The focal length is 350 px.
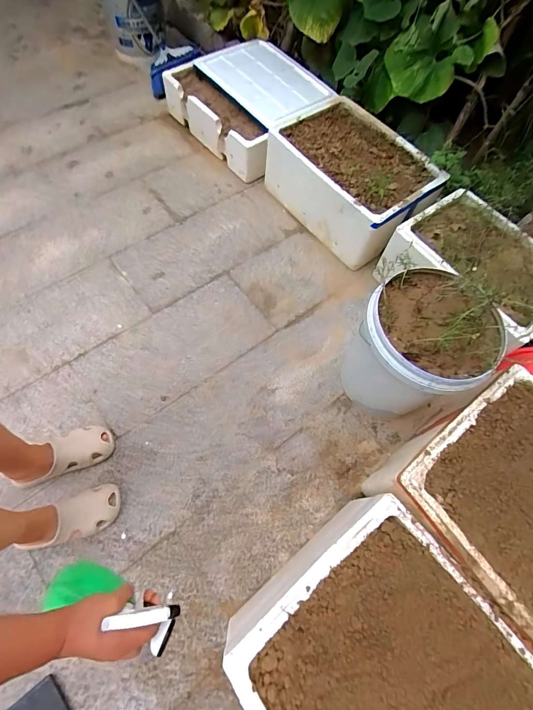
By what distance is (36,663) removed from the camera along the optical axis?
14.58 inches

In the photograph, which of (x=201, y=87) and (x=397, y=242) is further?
(x=201, y=87)

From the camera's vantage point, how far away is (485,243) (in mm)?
1129

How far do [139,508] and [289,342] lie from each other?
0.656 meters

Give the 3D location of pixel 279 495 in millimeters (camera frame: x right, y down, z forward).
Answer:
(35, 389, 962)

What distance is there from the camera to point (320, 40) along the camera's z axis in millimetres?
1412

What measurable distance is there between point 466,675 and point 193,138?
1844 mm

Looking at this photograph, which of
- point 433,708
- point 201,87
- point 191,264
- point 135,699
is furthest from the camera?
point 201,87

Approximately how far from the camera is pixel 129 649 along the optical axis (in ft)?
1.439

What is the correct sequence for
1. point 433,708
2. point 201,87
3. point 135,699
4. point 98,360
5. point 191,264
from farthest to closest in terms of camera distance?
point 201,87, point 191,264, point 98,360, point 135,699, point 433,708

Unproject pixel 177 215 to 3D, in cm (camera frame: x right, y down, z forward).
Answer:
(-34.3, -53.9, 133.7)

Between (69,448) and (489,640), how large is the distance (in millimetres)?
1018

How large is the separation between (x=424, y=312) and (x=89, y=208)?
121.7 cm

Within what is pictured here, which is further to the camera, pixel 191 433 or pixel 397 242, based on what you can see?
pixel 397 242

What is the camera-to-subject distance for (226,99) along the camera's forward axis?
1.397 meters

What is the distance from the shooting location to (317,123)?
1311mm

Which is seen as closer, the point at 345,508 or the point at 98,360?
the point at 345,508

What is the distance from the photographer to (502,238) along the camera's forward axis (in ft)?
3.778

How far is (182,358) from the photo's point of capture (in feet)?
3.604

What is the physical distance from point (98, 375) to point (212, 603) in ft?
2.282

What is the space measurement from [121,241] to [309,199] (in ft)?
2.307

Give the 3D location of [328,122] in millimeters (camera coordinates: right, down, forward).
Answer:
(236, -881, 1316)

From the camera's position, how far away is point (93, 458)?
94.3 centimetres
